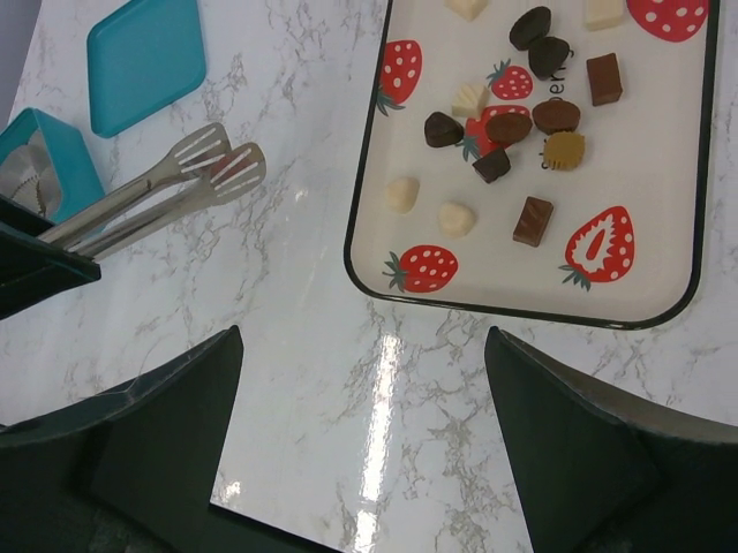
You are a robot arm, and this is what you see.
What's nearer the camera in this picture, the box at <35, 161> or the tray at <646, 150>? Use a full sentence.
Answer: In the comparison between the box at <35, 161> and the tray at <646, 150>, the closer to the camera is the tray.
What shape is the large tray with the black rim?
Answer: It is rectangular with rounded corners.
Going by depth from the camera, is pixel <400, 294> the nearer one relative to the lid at <147, 52>?
Answer: yes
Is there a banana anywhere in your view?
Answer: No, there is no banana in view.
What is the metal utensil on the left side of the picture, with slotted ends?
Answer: A pair of tongs.
